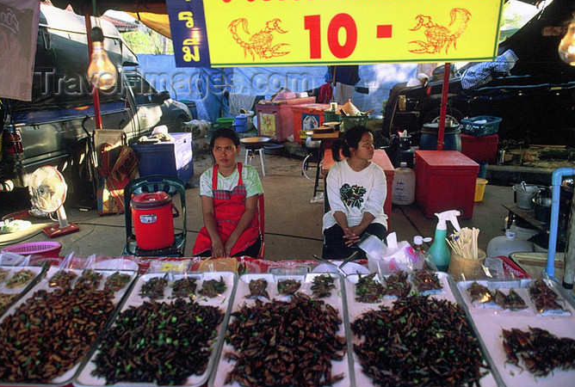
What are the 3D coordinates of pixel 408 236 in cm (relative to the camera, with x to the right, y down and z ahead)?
(152, 55, 484)

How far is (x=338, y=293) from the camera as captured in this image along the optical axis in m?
1.90

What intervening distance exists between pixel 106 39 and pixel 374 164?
6.07 m

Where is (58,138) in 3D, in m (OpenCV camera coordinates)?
(-3.30, -0.79, 5.53)

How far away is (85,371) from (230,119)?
9.93 metres

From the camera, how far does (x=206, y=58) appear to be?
8.60ft

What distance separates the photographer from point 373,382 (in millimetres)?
1403

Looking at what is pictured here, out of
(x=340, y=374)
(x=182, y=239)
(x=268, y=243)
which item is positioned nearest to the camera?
(x=340, y=374)

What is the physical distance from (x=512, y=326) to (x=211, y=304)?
136 centimetres

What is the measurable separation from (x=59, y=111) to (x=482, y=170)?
6.69 m

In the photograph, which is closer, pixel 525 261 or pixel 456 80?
pixel 525 261

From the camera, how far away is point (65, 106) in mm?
5842

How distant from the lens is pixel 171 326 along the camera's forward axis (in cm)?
167

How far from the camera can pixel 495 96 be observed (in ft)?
27.3

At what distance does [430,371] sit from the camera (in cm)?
142

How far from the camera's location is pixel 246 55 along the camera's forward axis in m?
2.55

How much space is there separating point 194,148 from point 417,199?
6105mm

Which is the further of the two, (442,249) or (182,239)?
(182,239)

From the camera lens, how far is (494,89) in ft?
27.3

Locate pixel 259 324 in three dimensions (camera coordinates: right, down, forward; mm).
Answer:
(-122, 571, 1667)

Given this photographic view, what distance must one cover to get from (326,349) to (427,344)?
404 millimetres

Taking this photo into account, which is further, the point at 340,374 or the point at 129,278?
the point at 129,278

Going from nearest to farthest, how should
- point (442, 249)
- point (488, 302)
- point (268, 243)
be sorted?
point (488, 302), point (442, 249), point (268, 243)
